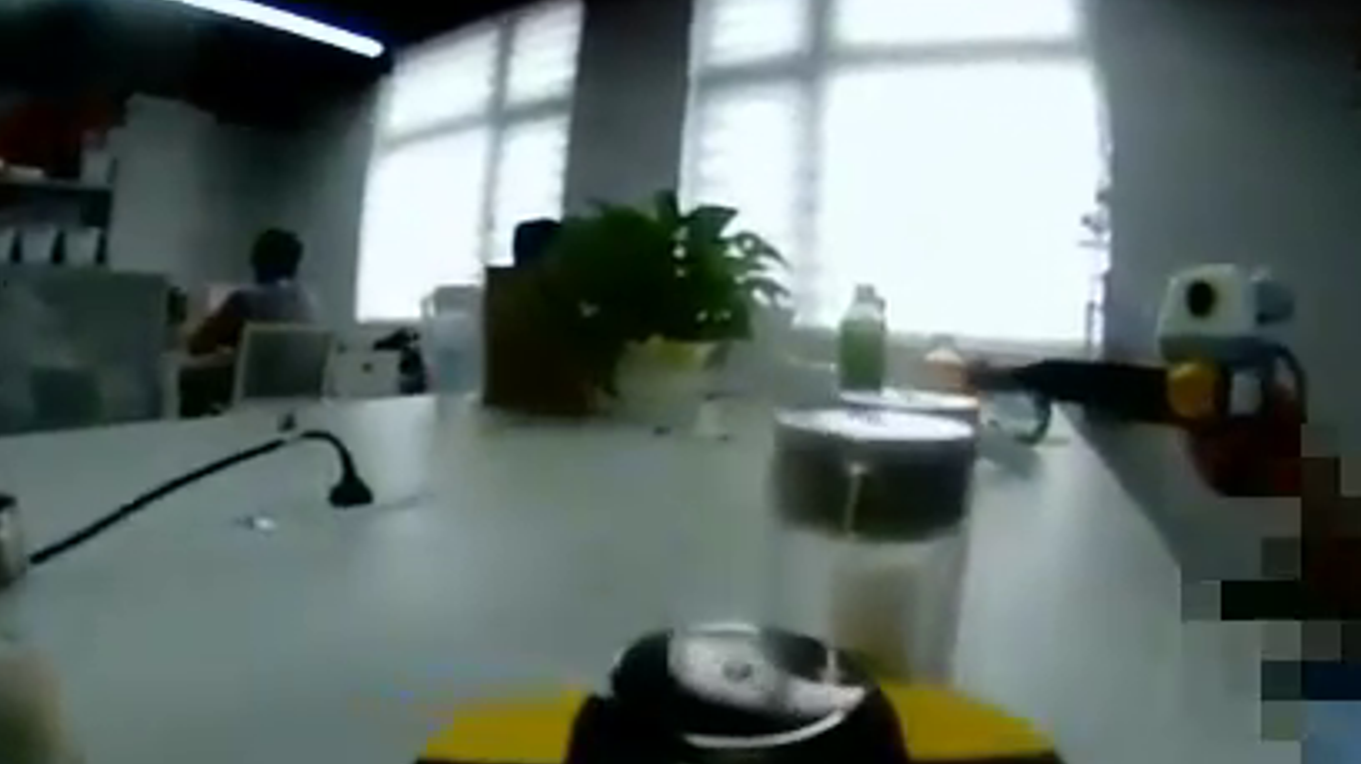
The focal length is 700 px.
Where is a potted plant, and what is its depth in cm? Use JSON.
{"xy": [658, 281], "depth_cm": 106.7}
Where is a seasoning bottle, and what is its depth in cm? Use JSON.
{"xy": [865, 338], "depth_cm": 87.9}
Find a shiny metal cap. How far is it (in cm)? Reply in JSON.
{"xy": [738, 722], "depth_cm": 10.2}
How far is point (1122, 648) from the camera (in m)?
0.292
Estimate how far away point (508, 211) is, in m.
3.448
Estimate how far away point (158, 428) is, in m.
0.731
